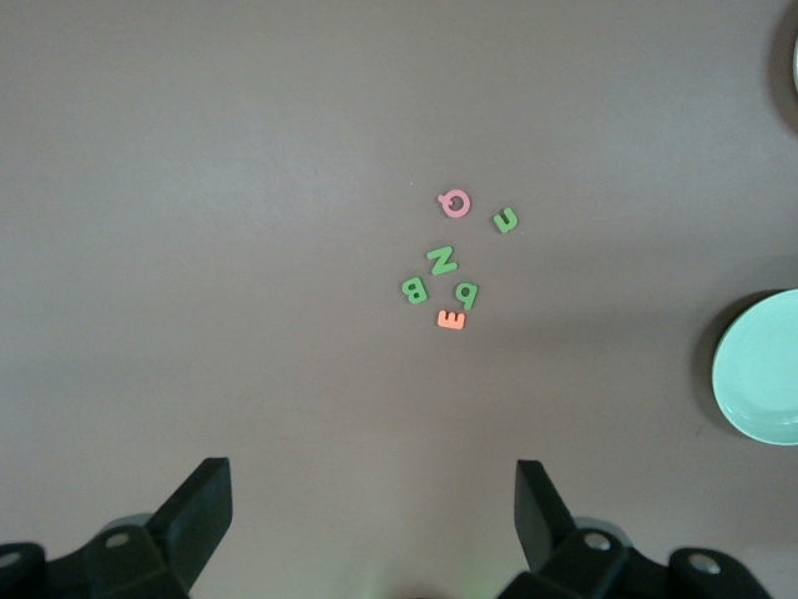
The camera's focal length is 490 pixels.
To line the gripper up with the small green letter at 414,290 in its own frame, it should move 2.4 centimetres right and 4.2 centimetres up.
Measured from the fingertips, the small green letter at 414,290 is 44.8 centimetres away.
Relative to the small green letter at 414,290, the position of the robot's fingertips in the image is lower.
